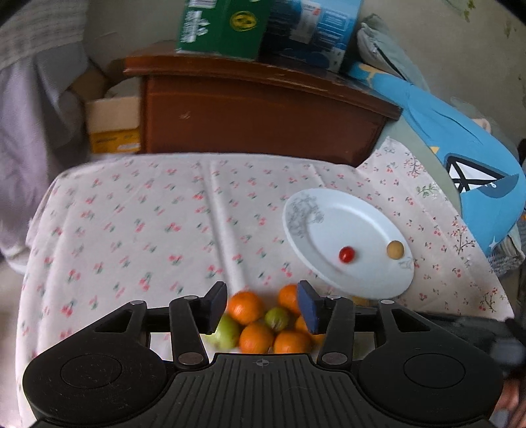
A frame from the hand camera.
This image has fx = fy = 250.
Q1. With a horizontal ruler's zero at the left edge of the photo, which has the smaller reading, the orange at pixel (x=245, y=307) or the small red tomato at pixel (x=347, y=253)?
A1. The orange.

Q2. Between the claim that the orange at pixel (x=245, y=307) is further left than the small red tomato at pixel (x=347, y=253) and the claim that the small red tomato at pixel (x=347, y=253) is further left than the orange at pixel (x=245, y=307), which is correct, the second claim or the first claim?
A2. The first claim.

